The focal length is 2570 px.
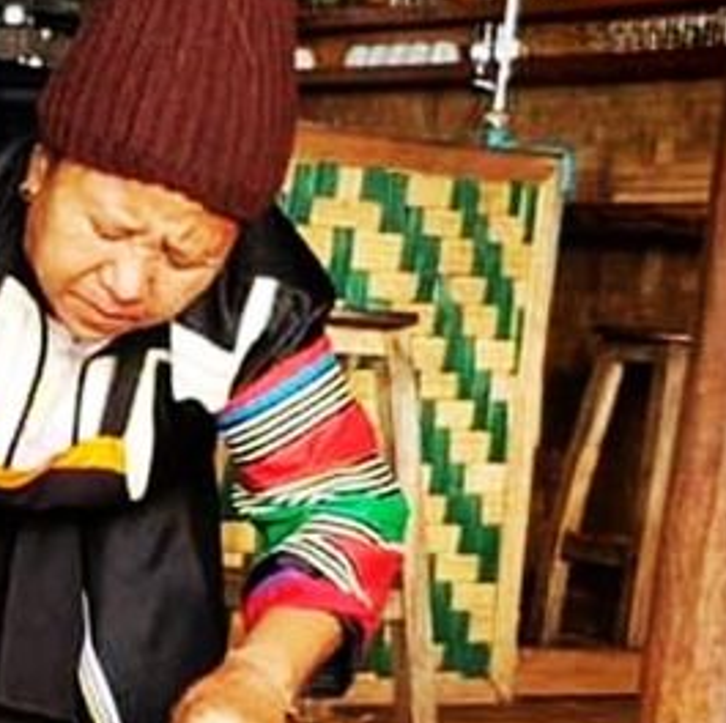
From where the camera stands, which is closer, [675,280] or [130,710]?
[130,710]

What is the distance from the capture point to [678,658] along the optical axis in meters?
2.00

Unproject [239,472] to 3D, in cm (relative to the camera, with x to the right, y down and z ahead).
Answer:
(-13, 12, 269)

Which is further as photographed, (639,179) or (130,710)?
(639,179)

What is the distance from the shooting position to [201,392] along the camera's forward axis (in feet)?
8.52

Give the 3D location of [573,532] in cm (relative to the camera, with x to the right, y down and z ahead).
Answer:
(49, 40, 595)

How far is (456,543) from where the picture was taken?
513 cm

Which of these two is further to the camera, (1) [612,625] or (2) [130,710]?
(1) [612,625]

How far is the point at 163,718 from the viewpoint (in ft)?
9.16

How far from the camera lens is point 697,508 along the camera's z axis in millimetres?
2000

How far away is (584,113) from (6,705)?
4.48 m

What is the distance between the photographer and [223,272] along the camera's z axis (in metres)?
2.56

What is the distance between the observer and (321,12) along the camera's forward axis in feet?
26.3

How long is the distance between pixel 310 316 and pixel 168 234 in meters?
0.39

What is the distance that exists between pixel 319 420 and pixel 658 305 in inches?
160

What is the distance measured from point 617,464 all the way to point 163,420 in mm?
4231

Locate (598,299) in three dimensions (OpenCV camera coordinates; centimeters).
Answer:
(62, -16, 680)

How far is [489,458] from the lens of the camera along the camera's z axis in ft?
17.0

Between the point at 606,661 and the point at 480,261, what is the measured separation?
0.97m

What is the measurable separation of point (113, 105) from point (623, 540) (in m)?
3.81

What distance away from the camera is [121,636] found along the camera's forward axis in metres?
2.77
